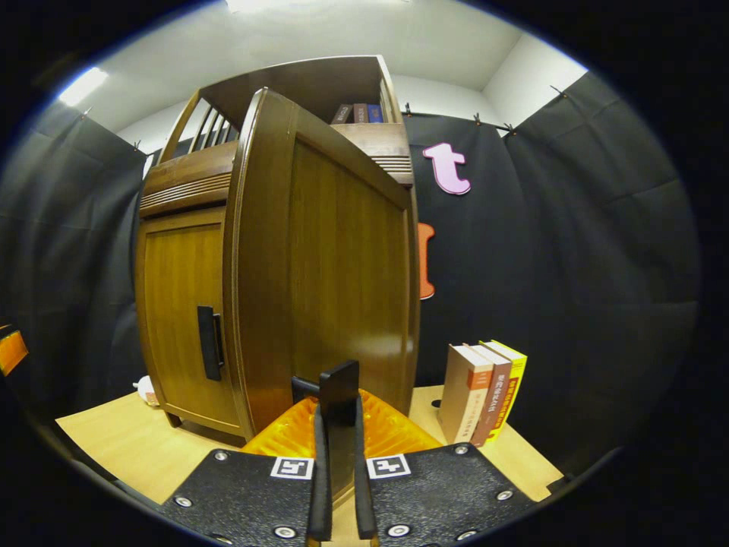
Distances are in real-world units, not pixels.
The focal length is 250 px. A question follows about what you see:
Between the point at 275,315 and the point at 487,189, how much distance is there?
41.98 inches

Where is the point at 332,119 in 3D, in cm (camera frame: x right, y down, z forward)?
(-10.2, -67.5, 75.5)

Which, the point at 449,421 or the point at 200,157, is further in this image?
the point at 449,421

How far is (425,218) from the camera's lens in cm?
90.2

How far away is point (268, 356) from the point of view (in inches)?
5.20

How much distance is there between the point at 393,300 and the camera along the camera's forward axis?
1.025 feet

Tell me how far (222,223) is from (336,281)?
297mm

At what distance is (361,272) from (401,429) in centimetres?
17.3

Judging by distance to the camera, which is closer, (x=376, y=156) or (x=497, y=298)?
(x=376, y=156)

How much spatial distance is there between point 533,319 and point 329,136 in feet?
3.479

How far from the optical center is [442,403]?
22.42 inches

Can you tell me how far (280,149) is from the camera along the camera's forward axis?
14.4 centimetres

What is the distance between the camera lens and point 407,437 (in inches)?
3.20

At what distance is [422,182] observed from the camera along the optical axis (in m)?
0.911

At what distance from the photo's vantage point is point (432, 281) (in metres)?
0.890

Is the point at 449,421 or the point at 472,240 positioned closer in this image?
the point at 449,421

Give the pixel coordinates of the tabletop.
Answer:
(129,445)

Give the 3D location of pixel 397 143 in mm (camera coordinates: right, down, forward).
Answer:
(62, -249, 354)
